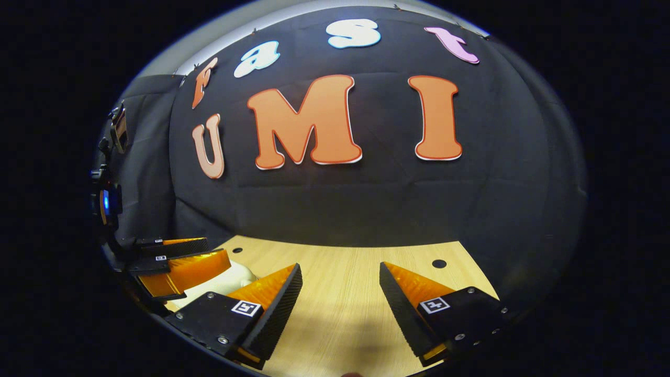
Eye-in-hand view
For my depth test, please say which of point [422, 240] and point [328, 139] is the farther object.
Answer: point [422, 240]
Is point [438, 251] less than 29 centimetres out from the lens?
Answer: no
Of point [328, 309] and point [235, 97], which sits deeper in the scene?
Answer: point [235, 97]
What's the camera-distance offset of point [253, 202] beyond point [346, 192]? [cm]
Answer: 9.3 centimetres
